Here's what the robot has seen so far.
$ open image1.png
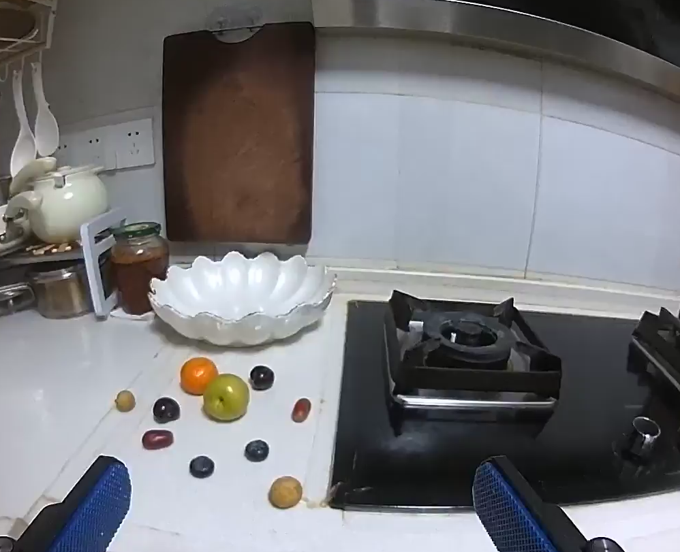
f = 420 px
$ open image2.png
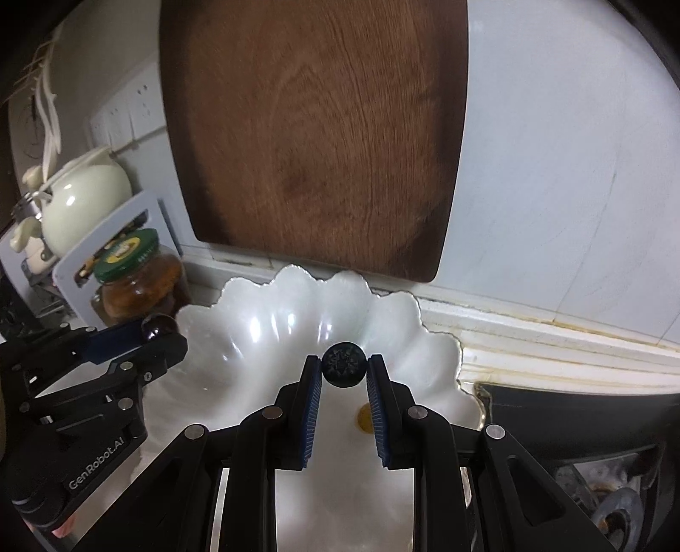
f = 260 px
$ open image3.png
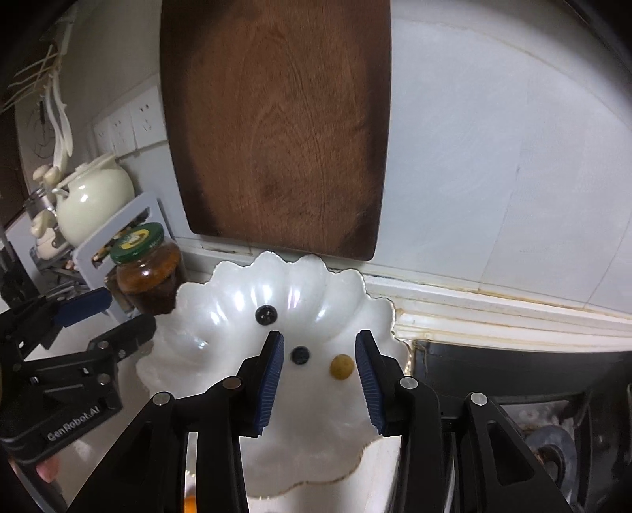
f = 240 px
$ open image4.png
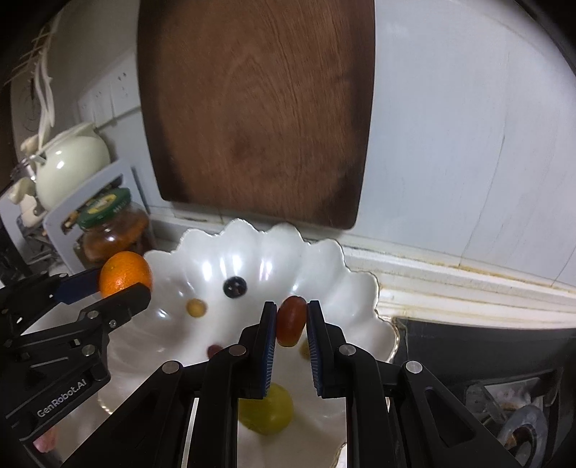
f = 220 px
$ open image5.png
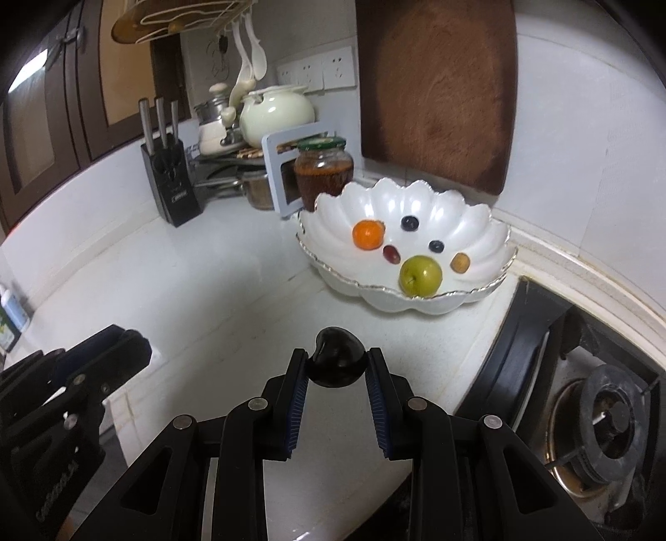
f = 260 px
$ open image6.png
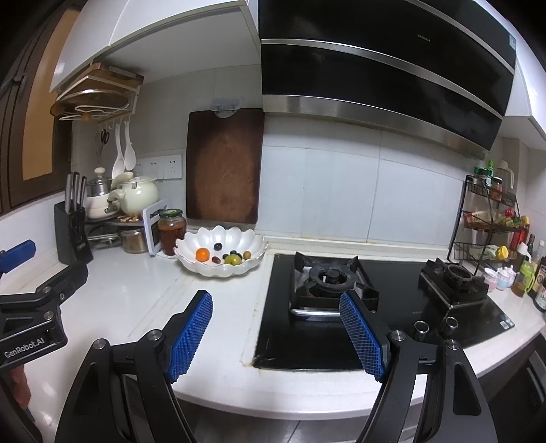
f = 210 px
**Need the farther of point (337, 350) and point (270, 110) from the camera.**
point (270, 110)

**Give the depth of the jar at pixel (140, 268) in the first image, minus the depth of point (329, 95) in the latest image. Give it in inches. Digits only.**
5.9

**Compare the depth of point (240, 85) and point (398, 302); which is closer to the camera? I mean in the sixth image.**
point (398, 302)

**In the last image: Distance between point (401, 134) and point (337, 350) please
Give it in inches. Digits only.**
28.0

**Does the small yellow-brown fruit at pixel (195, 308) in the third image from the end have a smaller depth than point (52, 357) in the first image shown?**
yes

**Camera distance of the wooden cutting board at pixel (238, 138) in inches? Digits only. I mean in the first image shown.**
26.8

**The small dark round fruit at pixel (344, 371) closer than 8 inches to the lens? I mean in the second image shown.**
yes

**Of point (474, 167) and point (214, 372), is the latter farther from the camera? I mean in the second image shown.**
yes

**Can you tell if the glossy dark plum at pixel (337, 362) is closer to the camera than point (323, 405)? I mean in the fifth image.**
yes

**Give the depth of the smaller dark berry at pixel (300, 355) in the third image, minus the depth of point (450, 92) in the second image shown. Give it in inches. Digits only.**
6.3

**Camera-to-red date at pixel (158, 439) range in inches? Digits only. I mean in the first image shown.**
14.1

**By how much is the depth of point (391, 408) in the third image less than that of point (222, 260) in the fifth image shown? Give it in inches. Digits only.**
13.0

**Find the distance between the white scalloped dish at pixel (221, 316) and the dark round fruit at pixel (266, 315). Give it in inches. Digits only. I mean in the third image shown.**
2.5

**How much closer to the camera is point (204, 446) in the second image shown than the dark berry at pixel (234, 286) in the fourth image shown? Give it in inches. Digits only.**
7.7

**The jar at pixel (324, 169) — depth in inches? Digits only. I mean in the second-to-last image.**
15.0

